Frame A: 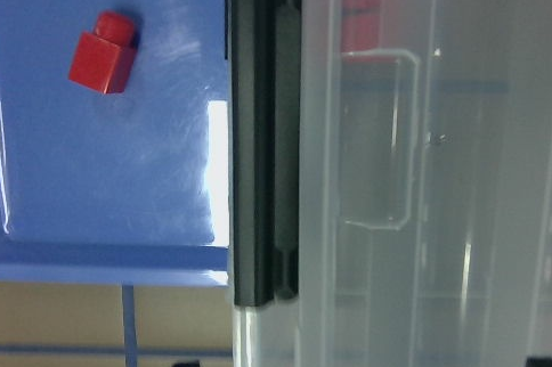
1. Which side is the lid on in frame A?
left
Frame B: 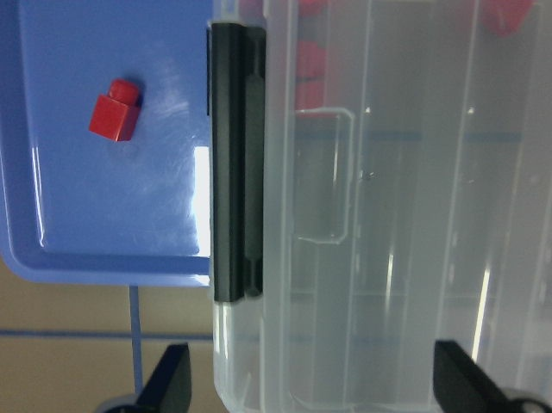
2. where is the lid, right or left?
left
